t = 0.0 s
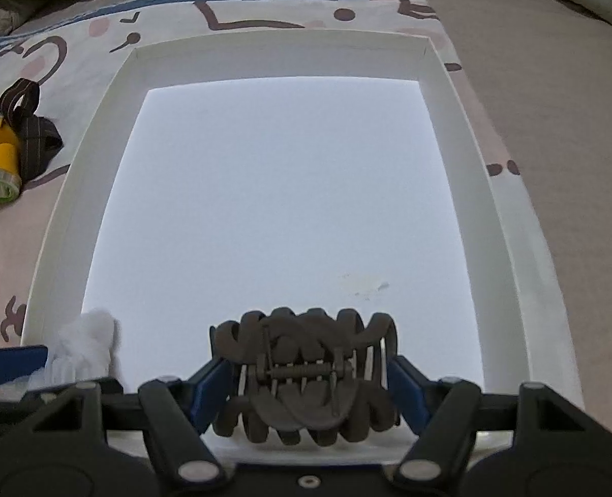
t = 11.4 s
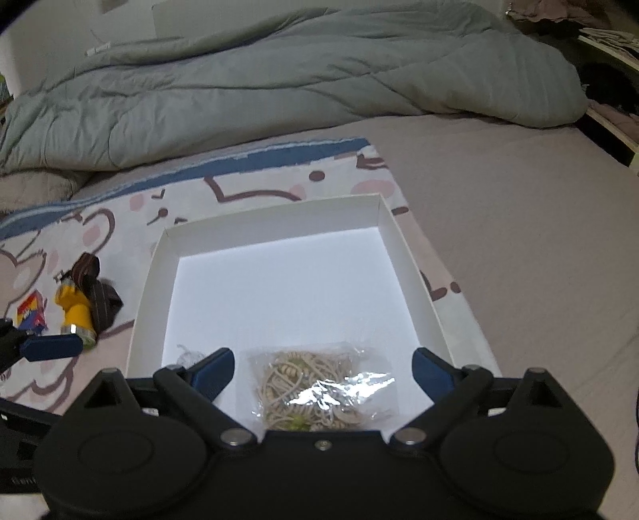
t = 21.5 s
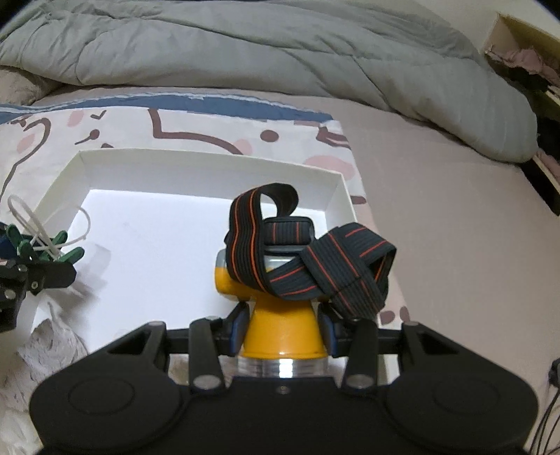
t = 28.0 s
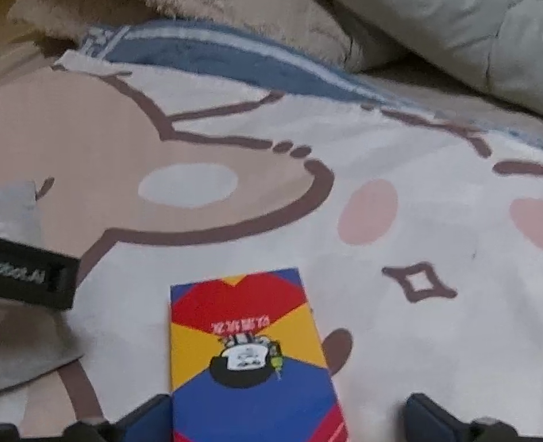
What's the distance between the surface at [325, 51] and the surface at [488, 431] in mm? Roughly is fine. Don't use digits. Four hundred eight millimetres
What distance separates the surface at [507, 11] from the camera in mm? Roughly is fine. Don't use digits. Three hundred sixty-five millimetres
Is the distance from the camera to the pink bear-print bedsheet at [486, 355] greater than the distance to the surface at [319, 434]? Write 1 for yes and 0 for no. 1
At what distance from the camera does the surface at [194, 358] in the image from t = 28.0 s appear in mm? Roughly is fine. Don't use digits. One hundred fifty-four millimetres
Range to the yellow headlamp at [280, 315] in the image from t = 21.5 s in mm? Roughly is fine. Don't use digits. One hundred fourteen millimetres
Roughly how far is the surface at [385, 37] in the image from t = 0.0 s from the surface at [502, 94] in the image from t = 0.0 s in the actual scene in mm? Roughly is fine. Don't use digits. One hundred fifty-four millimetres
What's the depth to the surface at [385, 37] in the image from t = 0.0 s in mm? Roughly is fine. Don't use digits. Two hundred eighty-eight millimetres
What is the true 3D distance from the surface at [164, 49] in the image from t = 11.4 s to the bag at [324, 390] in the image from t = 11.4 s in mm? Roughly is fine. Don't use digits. Nine hundred thirty-nine millimetres
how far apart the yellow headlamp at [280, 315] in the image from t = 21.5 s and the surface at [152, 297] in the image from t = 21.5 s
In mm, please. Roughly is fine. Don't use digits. One hundred sixteen millimetres
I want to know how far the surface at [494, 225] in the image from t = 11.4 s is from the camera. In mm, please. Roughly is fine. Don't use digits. Three hundred eighty-five millimetres
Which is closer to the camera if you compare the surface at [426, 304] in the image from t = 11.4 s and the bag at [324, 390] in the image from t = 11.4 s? The bag at [324, 390] in the image from t = 11.4 s
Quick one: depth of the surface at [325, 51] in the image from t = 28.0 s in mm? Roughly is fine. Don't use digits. Four hundred nineteen millimetres
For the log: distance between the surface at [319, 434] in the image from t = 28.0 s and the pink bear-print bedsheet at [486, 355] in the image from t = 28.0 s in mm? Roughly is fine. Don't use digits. Eighty-three millimetres
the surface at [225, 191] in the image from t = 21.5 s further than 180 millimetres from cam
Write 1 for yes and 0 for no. 1
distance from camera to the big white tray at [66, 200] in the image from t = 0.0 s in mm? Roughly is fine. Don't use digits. Two hundred thirteen millimetres
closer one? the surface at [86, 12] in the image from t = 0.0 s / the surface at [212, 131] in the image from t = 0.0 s The surface at [212, 131] in the image from t = 0.0 s
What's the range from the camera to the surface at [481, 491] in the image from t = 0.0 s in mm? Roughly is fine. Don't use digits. Forty-five millimetres
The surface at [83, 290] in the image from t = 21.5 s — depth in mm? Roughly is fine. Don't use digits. One hundred sixty-one millimetres
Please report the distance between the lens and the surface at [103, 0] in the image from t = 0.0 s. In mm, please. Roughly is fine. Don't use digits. Four hundred seventy millimetres
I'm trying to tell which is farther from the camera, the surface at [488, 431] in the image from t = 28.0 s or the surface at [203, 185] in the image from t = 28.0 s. The surface at [203, 185] in the image from t = 28.0 s
